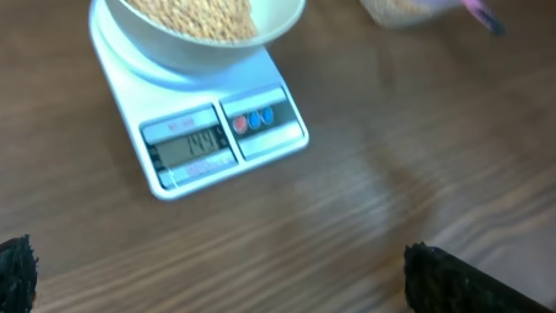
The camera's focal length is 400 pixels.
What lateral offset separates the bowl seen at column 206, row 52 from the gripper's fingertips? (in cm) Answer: left 1.6 cm
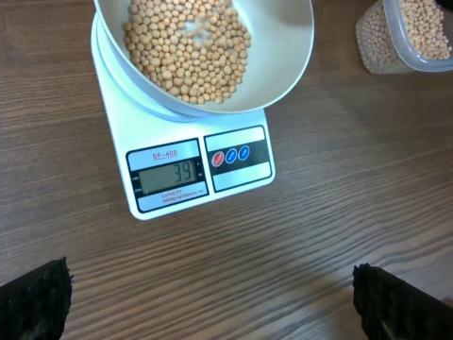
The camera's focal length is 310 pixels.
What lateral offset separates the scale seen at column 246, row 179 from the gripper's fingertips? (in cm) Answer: right 2.7 cm
